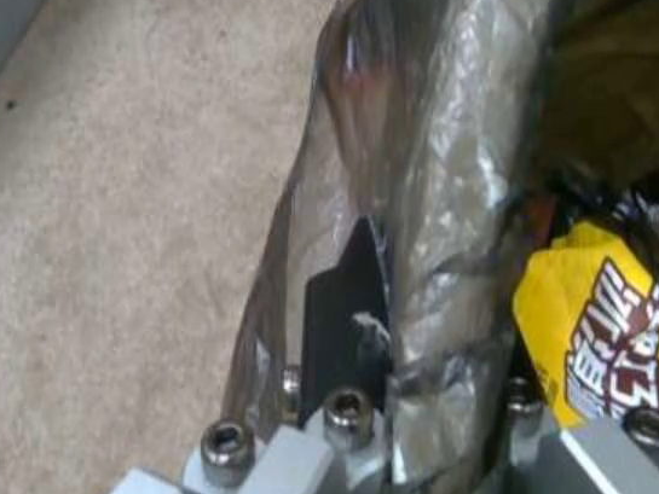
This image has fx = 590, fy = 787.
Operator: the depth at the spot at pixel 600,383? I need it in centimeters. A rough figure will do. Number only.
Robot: 17
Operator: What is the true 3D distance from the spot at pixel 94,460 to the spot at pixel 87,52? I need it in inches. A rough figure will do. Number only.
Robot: 15
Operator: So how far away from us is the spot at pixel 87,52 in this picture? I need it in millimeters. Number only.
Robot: 678
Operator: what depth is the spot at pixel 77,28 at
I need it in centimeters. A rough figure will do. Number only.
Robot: 70
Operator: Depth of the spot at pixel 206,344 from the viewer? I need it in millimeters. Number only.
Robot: 491
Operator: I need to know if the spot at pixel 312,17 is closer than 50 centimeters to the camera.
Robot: no
